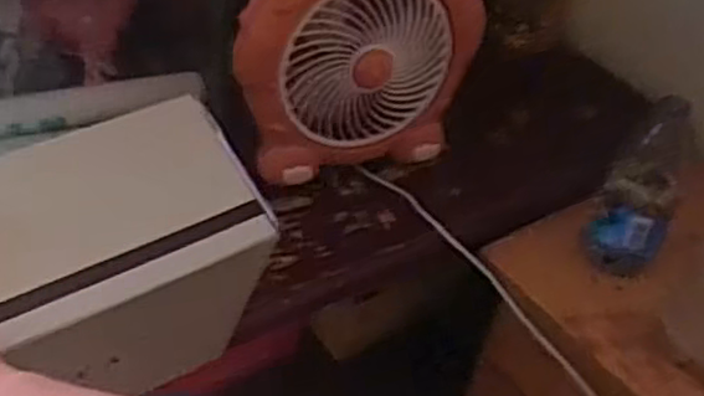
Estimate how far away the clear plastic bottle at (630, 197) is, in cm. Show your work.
Edge pixels: (682, 97), (608, 273)
Actual size ~ 18.5 cm
Size in pixels = sqrt((682 - 608)**2 + (273 - 97)**2) = 191 px
Focal length ~ 860 px
Depth = focal length * actual size / size in pixels = 860 * 18.5 / 191 = 83.3 cm
